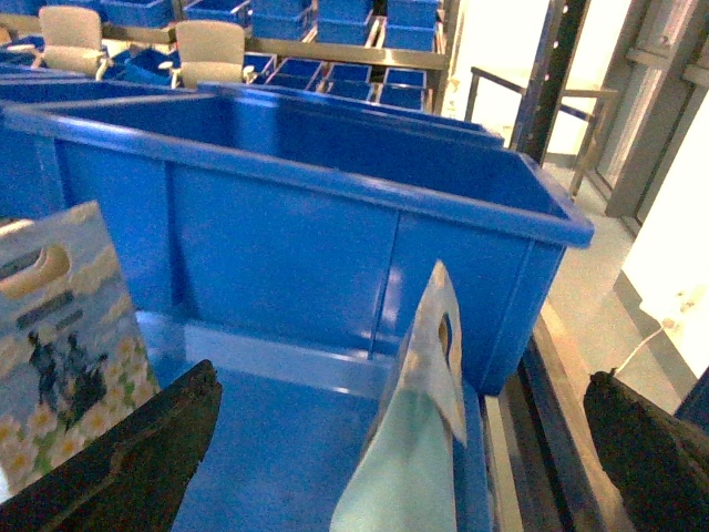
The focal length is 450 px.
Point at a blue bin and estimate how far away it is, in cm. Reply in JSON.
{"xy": [294, 221], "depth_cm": 33.2}
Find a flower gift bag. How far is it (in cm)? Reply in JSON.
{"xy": [74, 370], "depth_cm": 27.0}
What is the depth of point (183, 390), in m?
0.09
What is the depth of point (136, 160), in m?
0.33
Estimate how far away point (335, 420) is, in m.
0.34
